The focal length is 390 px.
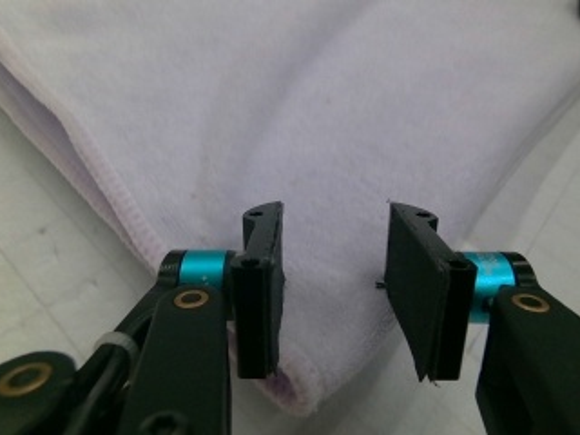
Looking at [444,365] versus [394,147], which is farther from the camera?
[394,147]

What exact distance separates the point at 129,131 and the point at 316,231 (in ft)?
0.21

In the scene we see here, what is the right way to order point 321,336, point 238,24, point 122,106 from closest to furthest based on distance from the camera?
1. point 321,336
2. point 122,106
3. point 238,24

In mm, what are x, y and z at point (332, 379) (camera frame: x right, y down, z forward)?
(10, 37, 89)

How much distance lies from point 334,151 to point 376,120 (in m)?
0.03

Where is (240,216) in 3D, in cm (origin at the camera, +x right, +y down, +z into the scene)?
(-1.4, 0.0, 11.4)

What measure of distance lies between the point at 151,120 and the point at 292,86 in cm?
6.3

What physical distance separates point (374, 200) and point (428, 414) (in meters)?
0.07

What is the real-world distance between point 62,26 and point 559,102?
233 millimetres

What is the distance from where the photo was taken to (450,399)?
111 mm

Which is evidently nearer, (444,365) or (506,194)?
(444,365)

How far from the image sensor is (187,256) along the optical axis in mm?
81

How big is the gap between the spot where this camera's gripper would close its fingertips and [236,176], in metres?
0.04

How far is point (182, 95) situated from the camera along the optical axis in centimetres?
14.0

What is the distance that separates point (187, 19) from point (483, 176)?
0.453 ft

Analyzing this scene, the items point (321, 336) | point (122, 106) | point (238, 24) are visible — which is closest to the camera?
point (321, 336)

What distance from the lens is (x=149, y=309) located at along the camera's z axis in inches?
2.81

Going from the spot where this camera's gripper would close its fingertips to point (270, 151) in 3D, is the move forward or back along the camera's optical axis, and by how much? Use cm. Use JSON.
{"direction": "forward", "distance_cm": 2.4}

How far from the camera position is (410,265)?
0.09 m

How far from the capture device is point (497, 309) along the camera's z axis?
0.220ft

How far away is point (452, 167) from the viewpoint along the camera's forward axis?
0.498 feet

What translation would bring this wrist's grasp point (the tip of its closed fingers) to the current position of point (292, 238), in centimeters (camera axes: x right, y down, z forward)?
(-1.1, -0.1, 0.0)

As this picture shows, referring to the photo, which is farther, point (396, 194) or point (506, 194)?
point (506, 194)

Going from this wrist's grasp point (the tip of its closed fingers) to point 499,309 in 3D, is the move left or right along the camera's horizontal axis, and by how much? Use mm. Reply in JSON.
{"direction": "right", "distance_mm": 24}

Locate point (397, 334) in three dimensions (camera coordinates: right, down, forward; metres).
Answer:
(0.028, 0.031, 0.103)

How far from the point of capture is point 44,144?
12.3cm

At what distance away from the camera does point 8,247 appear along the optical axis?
117 mm
